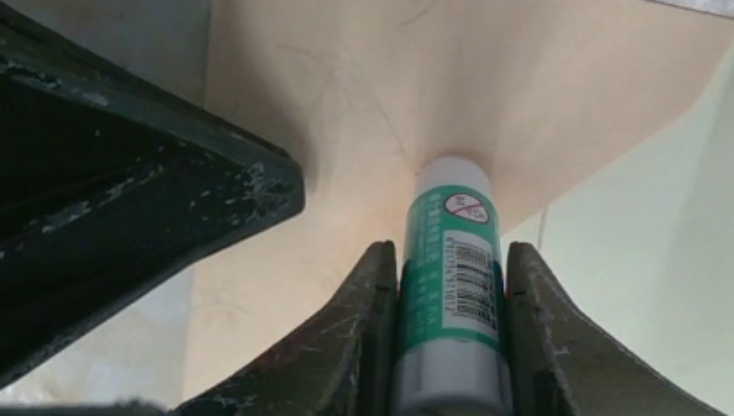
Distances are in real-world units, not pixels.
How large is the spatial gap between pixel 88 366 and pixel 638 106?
0.520 ft

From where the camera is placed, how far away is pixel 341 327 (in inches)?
4.03

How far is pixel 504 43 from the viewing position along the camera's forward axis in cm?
16.2

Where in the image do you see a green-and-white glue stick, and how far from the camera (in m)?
(452,202), 0.154 m

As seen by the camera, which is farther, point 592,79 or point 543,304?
point 592,79

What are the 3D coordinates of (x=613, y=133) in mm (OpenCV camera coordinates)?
(55, -17, 166)

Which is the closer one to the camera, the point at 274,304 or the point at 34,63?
the point at 34,63

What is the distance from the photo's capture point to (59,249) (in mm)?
146

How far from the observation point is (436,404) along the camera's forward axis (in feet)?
0.36

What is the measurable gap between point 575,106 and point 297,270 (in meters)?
0.08

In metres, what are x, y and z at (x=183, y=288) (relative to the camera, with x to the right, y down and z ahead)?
(-0.045, 0.020, 0.204)

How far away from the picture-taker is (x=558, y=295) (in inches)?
4.46

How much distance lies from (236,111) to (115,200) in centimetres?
4.1

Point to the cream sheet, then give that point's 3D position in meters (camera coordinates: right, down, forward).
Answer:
(722, 238), at (0.084, 0.007, 0.173)

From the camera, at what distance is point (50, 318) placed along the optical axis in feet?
0.49

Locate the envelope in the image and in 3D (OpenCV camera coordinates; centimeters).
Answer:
[347, 59], at (-0.4, -3.2, 16.9)

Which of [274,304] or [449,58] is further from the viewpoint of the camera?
[274,304]

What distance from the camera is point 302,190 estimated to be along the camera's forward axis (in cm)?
17.6

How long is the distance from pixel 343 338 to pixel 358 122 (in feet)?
0.28

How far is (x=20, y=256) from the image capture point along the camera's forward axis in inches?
5.55
